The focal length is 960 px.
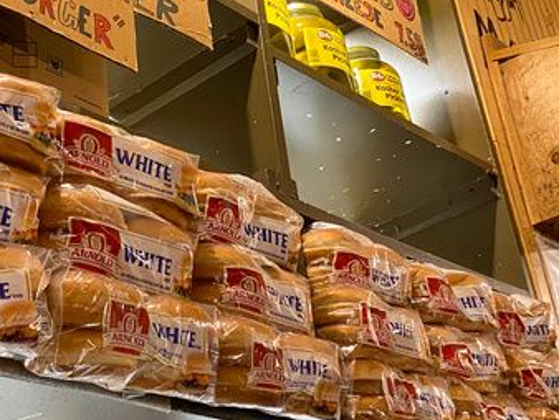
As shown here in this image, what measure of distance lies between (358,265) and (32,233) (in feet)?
2.03

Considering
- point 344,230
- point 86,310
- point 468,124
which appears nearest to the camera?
point 86,310

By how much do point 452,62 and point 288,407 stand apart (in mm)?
1364

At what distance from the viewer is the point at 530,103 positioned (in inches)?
91.7

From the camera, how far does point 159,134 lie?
1.80 metres

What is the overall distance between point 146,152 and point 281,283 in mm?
282

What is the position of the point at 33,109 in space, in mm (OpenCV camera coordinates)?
(-271, -110, 1031)

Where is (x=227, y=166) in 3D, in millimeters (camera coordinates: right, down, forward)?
(-97, -82, 1766)

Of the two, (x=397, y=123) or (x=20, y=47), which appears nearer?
(x=20, y=47)

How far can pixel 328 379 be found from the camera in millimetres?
1308

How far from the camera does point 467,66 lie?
2.36m

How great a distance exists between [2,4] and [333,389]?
666 mm

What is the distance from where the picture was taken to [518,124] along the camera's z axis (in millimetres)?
2339

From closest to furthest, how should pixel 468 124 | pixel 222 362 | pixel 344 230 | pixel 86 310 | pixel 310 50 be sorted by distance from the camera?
pixel 86 310 < pixel 222 362 < pixel 344 230 < pixel 310 50 < pixel 468 124

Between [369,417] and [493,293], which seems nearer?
[369,417]

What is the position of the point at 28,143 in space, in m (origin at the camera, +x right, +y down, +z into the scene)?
(-0.27, -0.07, 1.02)

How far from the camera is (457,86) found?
236 cm

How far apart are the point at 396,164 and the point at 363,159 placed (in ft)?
0.26

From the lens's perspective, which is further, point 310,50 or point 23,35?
point 310,50

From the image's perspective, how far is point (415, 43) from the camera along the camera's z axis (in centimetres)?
218

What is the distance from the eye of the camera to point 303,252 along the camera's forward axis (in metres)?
1.48

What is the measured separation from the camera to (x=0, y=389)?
3.36 feet

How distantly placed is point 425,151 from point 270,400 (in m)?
1.01
